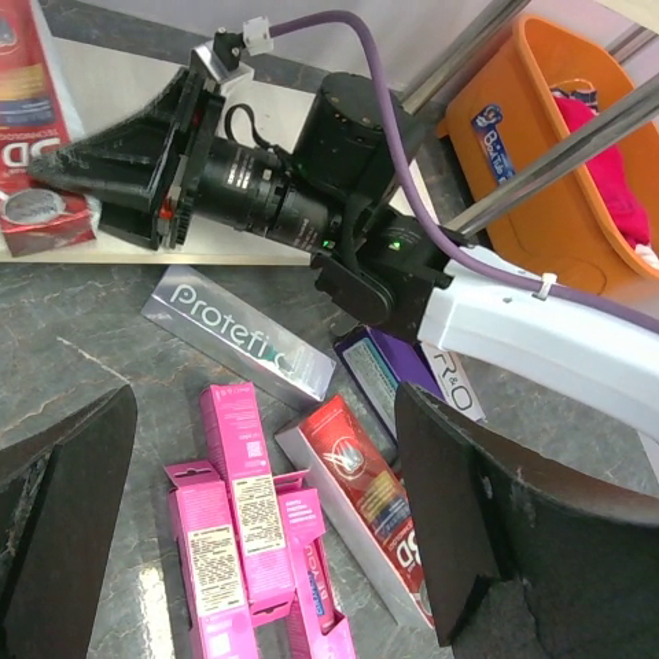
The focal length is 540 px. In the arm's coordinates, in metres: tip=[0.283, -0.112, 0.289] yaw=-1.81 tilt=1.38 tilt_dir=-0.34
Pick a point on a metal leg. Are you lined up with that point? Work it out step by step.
Metal leg: at (633, 110)
Going straight down, the gripper lands at: (80, 523)
Error right in the picture ≈ 0.289 m
Error up in the picture ≈ 0.262 m
Picture right, in the arm's axes = (cos(yaw), sin(yaw)) = (cos(-1.81), sin(-1.81)) = (-0.237, -0.972)
Picture up, in the arm's axes = (-sin(yaw), cos(yaw)) = (0.972, -0.237)
Move = error right × picture right + error up × picture up = 0.289 × (-0.237, -0.972) + 0.262 × (0.972, -0.237) = (0.186, -0.343) m
New position = tip + move = (0.283, -0.112) + (0.186, -0.343) = (0.469, -0.455) m
Distance to move = √(0.186² + (-0.343)²) = 0.390 m
Lined up (within 0.02 m)? 0.390 ≥ 0.02, so no
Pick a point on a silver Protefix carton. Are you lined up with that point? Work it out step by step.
Silver Protefix carton: at (197, 309)
Going straight down, the gripper lands at: (80, 523)
Error right in the picture ≈ 0.059 m
Error up in the picture ≈ 0.164 m
Picture right, in the arm's axes = (cos(yaw), sin(yaw)) = (cos(-1.81), sin(-1.81)) = (-0.237, -0.972)
Picture up, in the arm's axes = (-sin(yaw), cos(yaw)) = (0.972, -0.237)
Move = error right × picture right + error up × picture up = 0.059 × (-0.237, -0.972) + 0.164 × (0.972, -0.237) = (0.145, -0.096) m
New position = tip + move = (0.283, -0.112) + (0.145, -0.096) = (0.428, -0.208) m
Distance to move = √(0.145² + (-0.096)²) = 0.174 m
Lined up (within 0.02 m)? 0.174 ≥ 0.02, so no
